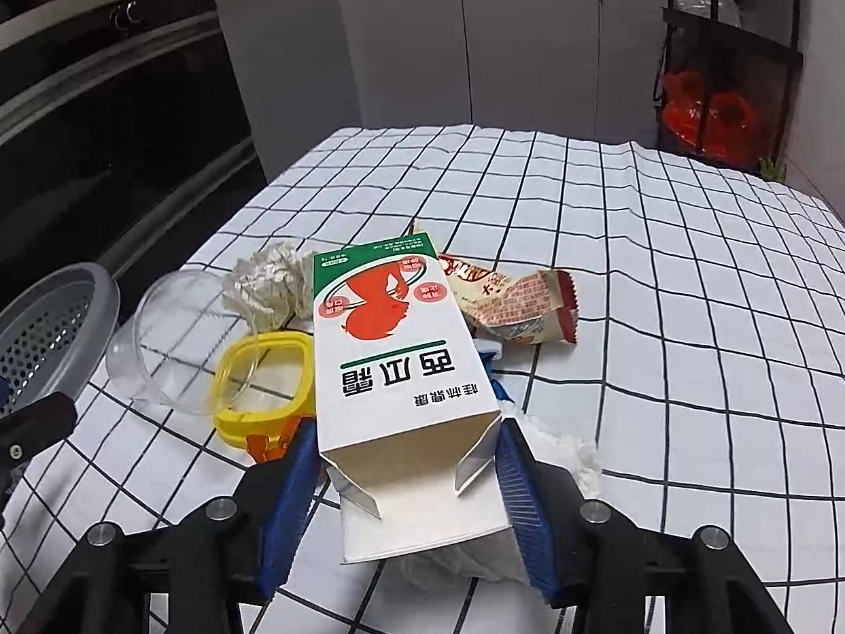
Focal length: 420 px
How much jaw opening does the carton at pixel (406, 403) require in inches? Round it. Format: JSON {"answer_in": 2}
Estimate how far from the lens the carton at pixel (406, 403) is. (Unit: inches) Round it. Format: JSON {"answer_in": 4}
